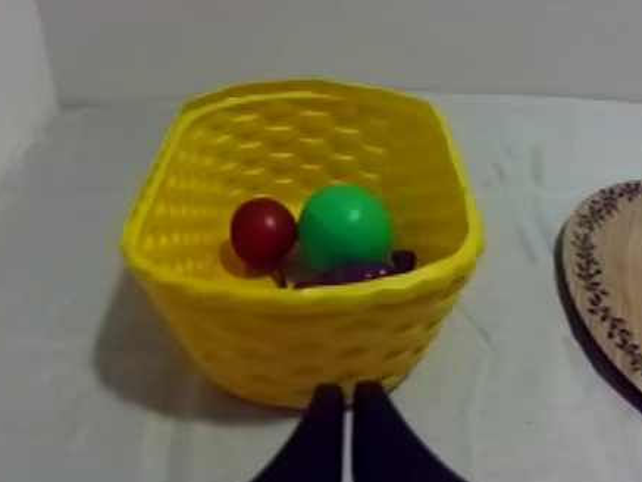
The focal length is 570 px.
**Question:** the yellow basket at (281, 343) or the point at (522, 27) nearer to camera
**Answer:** yellow basket at (281, 343)

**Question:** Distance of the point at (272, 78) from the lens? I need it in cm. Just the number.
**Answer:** 66.0

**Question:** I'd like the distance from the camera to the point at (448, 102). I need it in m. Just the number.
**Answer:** 0.647

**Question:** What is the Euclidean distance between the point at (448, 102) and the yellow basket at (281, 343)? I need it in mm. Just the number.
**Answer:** 466

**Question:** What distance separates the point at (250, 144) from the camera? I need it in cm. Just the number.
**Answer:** 44.0

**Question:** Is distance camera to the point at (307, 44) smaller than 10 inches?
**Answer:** no

